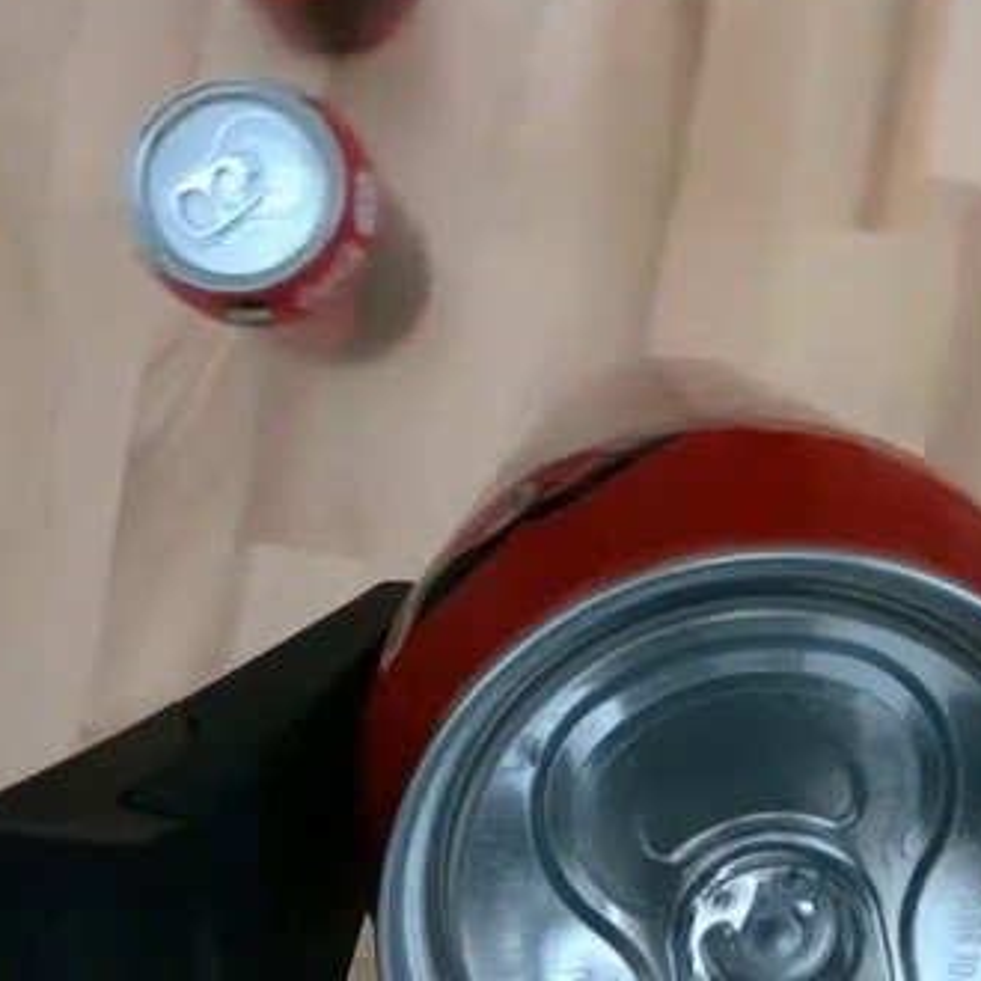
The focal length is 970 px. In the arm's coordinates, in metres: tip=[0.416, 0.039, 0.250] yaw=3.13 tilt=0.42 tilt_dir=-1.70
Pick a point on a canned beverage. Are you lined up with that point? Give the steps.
Canned beverage: pixel (747, 759)
Spot straight below the gripper: (723, 616)
Gap right in the image ~ -0.003 m
Gap up in the image ~ -0.007 m
Image right, in the arm's axes = (cos(yaw), sin(yaw)) = (cos(3.13), sin(3.13)) = (-1.000, 0.012)
Image up, in the arm's axes = (-sin(yaw), cos(yaw)) = (-0.012, -1.000)
Move = gap right * image right + gap up * image up = -0.003 * (-1.000, 0.012) + (-0.007) * (-0.012, -1.000) = (0.003, 0.007) m
Target = tip + move = (0.416, 0.039) + (0.003, 0.007) = (0.419, 0.046) m
Distance to move = sqrt(0.003**2 + 0.007**2) = 0.008 m
Lined up (within 0.02 m)? 0.008 < 0.02, so yes
